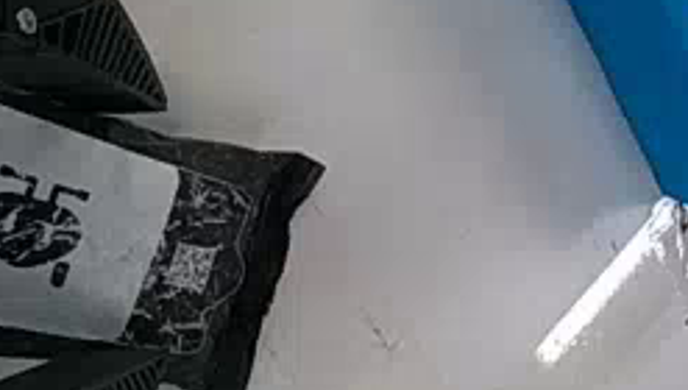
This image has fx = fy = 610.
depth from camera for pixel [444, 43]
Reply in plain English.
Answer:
I'd estimate 0.27 meters.
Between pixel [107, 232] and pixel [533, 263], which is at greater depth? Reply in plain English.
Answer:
Pixel [533, 263] is further away.
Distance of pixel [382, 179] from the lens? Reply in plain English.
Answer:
0.25 meters from the camera.
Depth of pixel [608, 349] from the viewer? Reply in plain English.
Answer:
The depth is 0.31 meters.
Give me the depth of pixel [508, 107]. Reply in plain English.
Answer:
The camera is 0.28 meters from pixel [508, 107].
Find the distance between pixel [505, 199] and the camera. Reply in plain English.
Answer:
Its depth is about 0.28 meters.
